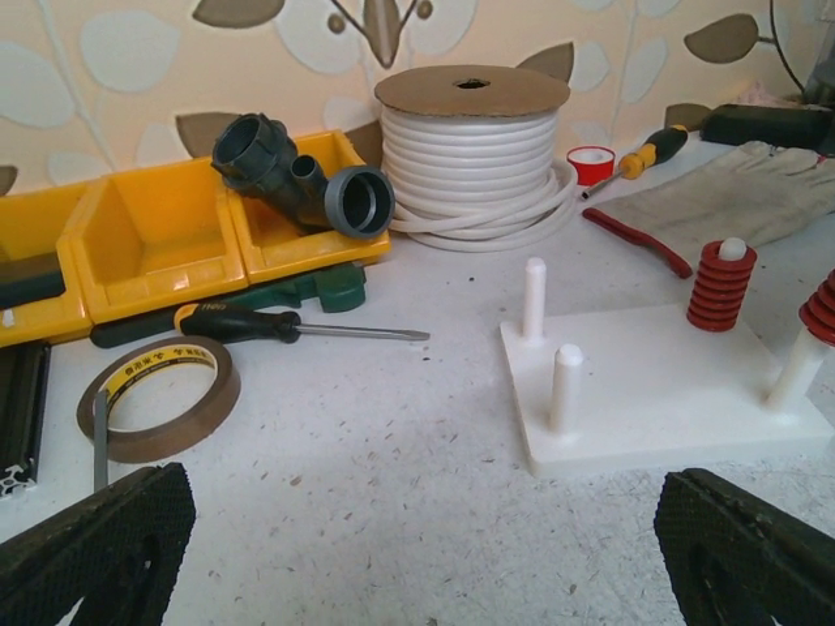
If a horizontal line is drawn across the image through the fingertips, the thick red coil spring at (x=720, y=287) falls above it.
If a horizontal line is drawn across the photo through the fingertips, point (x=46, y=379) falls above it.
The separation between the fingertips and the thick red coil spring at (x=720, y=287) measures 11 in.
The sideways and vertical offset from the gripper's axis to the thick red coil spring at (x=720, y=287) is 7 in right and 2 in down.
